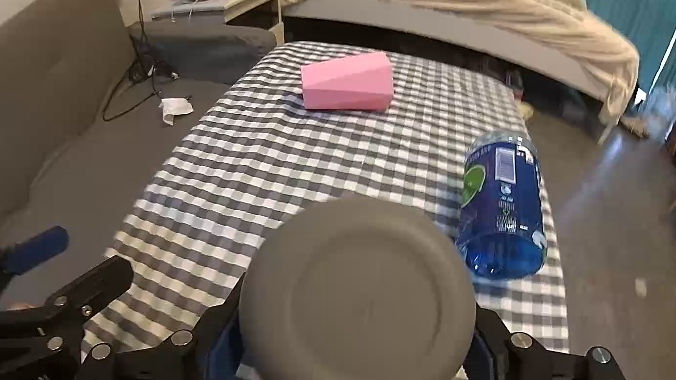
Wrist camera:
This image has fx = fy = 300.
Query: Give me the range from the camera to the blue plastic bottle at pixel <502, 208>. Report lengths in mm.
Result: 179 mm
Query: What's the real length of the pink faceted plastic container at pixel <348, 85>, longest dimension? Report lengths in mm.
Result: 96 mm
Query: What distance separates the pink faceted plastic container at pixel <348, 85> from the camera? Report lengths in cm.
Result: 30.1 cm
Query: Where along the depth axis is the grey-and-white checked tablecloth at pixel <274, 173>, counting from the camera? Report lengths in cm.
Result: 26.7 cm
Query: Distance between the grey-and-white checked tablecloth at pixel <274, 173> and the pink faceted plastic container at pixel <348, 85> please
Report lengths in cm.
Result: 12.1 cm
